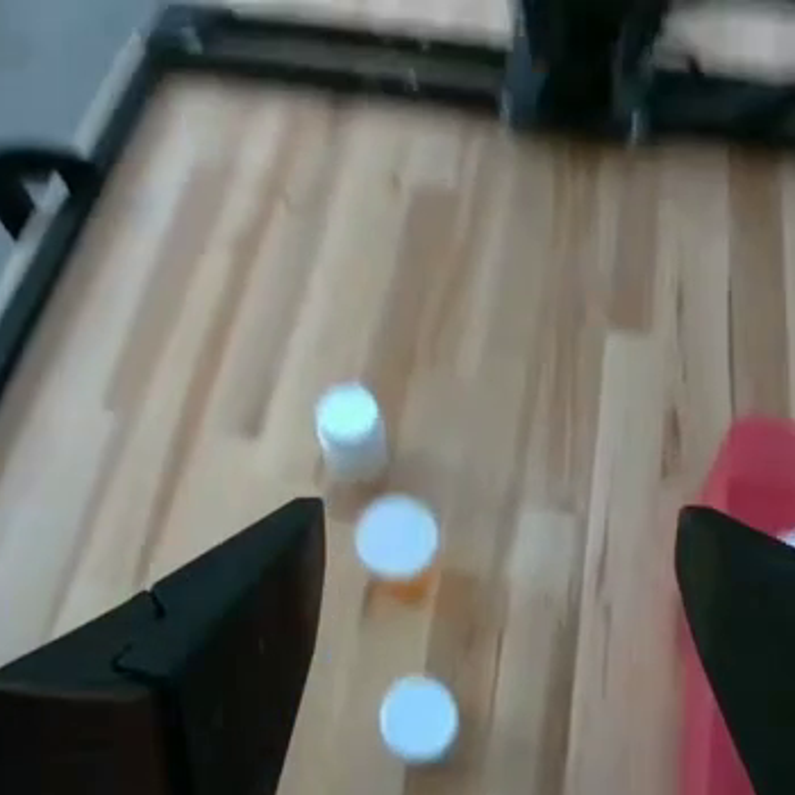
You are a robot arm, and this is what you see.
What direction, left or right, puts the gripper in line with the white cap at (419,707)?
left
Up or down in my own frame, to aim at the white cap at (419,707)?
down
